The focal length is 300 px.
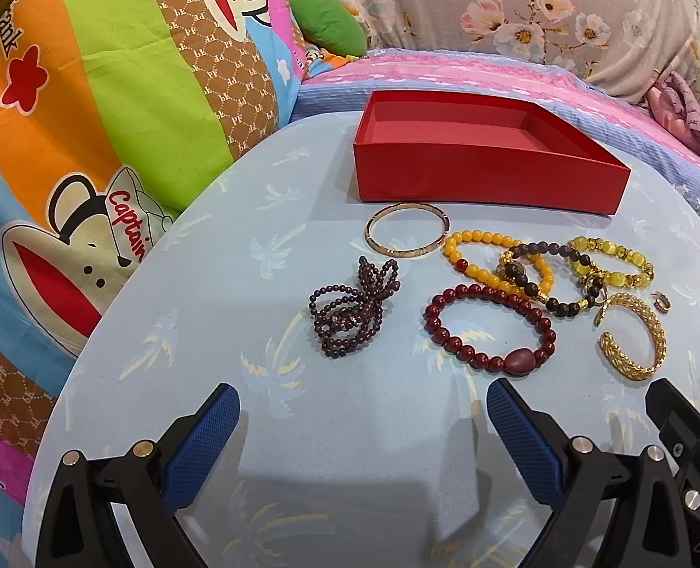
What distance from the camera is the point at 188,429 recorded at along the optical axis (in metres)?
0.076

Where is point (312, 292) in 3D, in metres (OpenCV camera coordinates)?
(-0.022, 0.005, 0.176)

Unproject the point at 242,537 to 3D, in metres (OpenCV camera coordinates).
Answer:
(-0.045, 0.102, 0.085)

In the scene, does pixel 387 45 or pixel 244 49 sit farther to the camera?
pixel 387 45

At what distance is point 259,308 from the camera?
0.561 ft

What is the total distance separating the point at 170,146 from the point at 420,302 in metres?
0.299

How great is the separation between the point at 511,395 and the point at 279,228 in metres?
0.190

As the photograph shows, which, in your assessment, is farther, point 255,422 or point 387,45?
point 387,45

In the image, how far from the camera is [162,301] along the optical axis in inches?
7.24

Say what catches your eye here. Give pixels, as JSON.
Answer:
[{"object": "orange bead bracelet", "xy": [479, 249]}, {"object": "knotted garnet strand", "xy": [352, 307]}, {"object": "dark brown bead bracelet", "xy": [541, 277]}, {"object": "thin gold bangle", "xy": [405, 230]}, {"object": "dark-red bead bracelet", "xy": [491, 326]}]

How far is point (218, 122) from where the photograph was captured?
0.314m

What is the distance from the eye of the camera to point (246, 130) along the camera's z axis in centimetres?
36.2

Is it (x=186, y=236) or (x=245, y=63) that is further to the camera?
(x=245, y=63)

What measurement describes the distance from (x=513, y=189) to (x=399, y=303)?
5.37 inches

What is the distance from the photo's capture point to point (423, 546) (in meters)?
0.079

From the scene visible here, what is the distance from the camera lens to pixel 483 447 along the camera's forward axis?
104 millimetres

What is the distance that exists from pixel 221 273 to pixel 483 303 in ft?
0.550

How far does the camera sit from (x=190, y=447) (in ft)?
0.232
